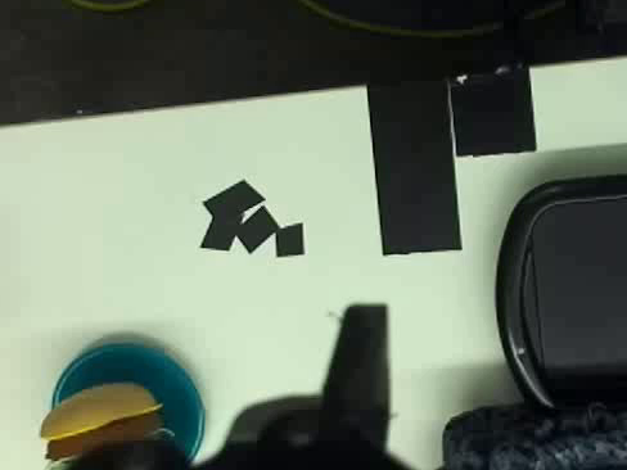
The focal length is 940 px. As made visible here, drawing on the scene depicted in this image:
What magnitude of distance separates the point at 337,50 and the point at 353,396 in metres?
1.340

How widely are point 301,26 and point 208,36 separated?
0.465 feet

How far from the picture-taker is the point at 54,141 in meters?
0.637

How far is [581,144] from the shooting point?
0.573m

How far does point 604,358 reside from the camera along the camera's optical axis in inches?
23.11

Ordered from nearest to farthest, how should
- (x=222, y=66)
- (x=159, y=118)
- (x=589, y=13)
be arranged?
(x=589, y=13) < (x=159, y=118) < (x=222, y=66)

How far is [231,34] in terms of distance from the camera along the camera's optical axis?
1.454m

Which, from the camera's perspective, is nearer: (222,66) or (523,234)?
(523,234)

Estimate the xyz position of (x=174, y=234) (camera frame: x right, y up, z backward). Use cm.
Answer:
(-8.8, 0.1, -63.4)

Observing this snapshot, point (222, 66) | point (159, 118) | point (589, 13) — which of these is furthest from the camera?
point (222, 66)

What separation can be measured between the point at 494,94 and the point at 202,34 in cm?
95.1

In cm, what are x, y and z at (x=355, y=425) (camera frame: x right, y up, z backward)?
(0.5, -2.4, -11.9)

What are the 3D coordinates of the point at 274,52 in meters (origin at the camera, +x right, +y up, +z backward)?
(-0.056, 0.278, -1.448)

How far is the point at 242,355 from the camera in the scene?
64.0 centimetres

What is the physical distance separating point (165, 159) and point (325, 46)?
84.9 centimetres

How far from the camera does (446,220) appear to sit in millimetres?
598

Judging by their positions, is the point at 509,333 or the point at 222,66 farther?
the point at 222,66

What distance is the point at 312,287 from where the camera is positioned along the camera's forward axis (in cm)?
62.3

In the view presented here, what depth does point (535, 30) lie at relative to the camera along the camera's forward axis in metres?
1.362

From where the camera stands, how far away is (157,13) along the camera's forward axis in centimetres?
146.8

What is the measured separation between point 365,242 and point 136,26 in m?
0.969

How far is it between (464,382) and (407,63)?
87.9cm
